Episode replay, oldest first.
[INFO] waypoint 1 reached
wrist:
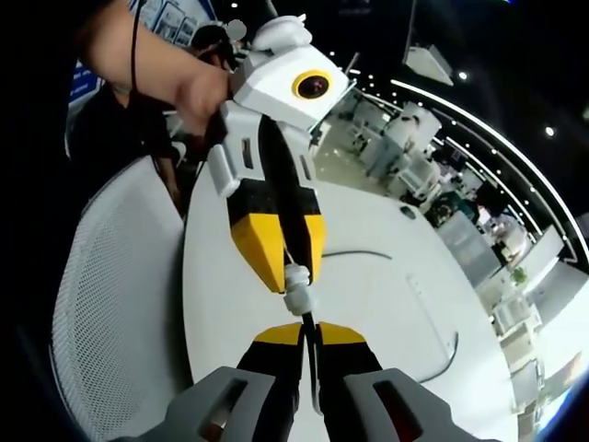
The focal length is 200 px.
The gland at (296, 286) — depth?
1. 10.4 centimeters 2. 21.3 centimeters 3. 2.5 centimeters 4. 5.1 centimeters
1
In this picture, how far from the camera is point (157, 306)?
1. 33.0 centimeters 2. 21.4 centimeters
2
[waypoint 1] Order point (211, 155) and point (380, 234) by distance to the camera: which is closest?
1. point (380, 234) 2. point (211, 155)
2
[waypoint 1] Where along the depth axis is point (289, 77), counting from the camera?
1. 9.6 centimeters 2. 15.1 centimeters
1
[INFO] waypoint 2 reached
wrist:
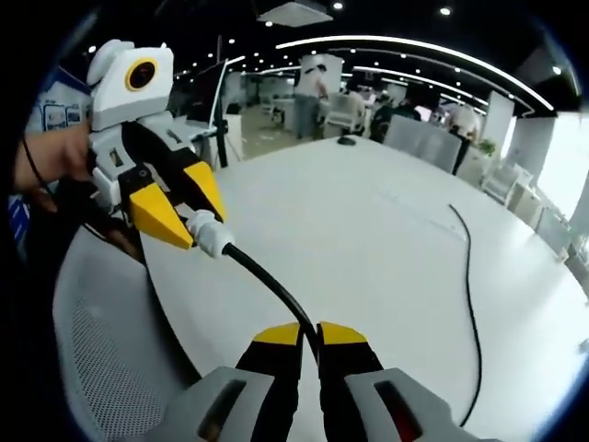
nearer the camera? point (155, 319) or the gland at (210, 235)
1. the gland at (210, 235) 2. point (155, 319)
1
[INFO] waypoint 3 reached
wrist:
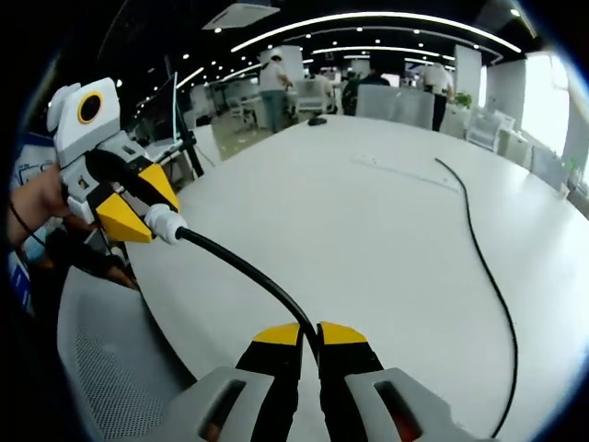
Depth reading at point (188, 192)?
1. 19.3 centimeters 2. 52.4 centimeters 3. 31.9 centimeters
2
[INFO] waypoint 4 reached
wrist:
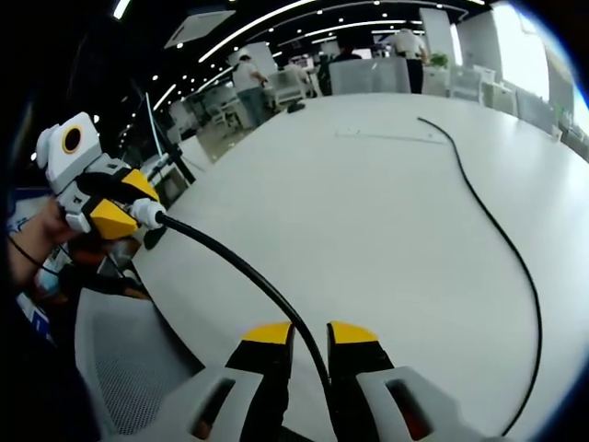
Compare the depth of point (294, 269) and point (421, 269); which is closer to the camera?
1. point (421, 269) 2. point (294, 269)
1
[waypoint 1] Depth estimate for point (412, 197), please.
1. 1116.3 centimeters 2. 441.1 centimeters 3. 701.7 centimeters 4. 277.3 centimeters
4
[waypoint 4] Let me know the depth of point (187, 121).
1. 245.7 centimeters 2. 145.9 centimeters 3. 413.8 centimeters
3
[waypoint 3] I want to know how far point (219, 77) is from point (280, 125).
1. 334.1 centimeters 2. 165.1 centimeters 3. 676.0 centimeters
1
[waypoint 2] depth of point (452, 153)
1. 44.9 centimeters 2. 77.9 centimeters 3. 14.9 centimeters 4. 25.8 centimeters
2
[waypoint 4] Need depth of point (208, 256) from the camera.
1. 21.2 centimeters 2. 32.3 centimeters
2
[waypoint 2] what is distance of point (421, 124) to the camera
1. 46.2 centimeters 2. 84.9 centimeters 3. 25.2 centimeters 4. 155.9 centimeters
2
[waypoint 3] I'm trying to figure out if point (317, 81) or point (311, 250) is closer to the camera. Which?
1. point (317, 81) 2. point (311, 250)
2
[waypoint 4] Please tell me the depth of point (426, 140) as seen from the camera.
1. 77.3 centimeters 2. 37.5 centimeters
2
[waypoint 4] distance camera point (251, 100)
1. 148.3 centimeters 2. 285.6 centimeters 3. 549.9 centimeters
2
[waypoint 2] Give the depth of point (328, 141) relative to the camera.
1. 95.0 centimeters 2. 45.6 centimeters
1
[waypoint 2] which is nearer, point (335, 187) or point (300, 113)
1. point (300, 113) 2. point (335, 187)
2
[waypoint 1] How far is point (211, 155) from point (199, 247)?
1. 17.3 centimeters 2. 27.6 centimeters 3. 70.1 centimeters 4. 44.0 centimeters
2
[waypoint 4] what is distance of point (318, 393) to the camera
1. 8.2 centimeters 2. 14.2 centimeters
2
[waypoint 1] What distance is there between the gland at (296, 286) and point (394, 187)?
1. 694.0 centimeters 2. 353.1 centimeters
2
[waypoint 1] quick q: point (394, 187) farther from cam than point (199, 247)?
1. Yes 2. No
1
